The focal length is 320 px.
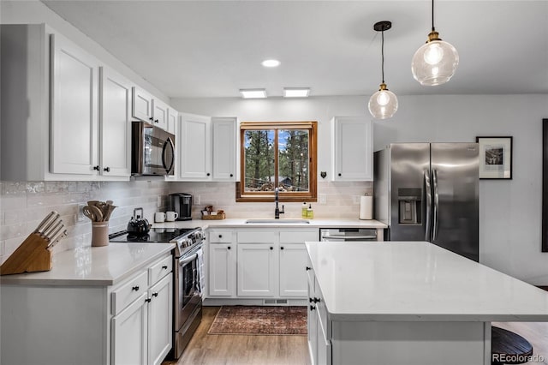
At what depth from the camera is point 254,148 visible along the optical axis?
14.4ft

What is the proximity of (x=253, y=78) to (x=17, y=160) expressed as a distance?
7.77 ft

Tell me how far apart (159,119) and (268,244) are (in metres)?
1.72

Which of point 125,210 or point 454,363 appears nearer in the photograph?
point 454,363

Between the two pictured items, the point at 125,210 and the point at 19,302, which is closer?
the point at 19,302

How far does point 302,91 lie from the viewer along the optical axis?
3848 mm

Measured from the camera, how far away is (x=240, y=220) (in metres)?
4.03

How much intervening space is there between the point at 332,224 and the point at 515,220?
2.48m

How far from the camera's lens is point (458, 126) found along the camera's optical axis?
416 centimetres

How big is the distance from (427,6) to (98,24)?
88.6 inches

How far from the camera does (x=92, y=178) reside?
2.02 m

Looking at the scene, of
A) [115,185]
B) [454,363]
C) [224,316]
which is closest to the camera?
[454,363]

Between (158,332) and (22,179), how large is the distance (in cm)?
133

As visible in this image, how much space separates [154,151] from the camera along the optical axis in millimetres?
2779

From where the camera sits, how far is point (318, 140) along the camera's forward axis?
423cm

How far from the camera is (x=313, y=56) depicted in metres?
2.88

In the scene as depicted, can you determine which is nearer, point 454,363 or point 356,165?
point 454,363

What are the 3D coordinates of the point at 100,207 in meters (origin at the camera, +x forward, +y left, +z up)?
(2.34, 1.25, -0.18)

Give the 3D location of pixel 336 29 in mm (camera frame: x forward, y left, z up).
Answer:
(2375, -454, 1118)

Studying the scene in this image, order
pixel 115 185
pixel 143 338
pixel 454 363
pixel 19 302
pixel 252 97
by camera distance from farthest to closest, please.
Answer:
pixel 252 97 → pixel 115 185 → pixel 143 338 → pixel 19 302 → pixel 454 363

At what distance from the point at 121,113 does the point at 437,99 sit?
375cm

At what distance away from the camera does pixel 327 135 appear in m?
4.22

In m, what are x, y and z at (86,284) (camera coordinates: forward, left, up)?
(1.61, 0.93, -0.51)
